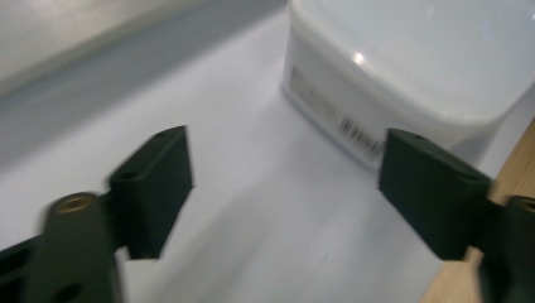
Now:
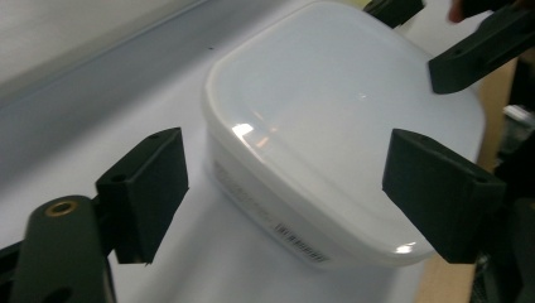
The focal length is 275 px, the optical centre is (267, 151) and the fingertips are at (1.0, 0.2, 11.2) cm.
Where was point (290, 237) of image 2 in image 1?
[353, 132]
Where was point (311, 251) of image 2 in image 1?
[371, 144]
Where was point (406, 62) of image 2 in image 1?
out of view
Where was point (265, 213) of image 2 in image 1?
[333, 112]
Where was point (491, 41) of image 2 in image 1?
out of view
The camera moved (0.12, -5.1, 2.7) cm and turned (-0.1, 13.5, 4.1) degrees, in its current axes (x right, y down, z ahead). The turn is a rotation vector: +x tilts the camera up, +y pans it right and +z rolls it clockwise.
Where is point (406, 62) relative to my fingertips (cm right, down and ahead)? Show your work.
Same point in image 1: out of view, so can't triangulate
Depth ≈ 15.1 cm
Right of the camera = (x − centre x) × depth / focal length = (406 − 267) × 15.1 / 275 = 7.6 cm
Down from the camera = (y − centre y) × depth / focal length = (62 − 151) × 15.1 / 275 = -4.9 cm
From the fingertips = (right, down, depth) − fingertips = (7.6, -4.9, 15.1) − (1.0, 0.2, 11.2) = (6.6, -5.1, 3.9) cm
Is that point where the fingertips would close? no
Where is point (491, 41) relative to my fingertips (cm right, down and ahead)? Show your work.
Same point in image 1: out of view, so can't triangulate
Depth ≈ 12.7 cm
Right of the camera ≈ 10.5 cm
Down from the camera ≈ -5.2 cm
From the fingertips = (right, down, depth) − fingertips = (10.5, -5.2, 12.7) − (1.0, 0.2, 11.2) = (9.5, -5.4, 1.5) cm
Is that point where the fingertips would close? no
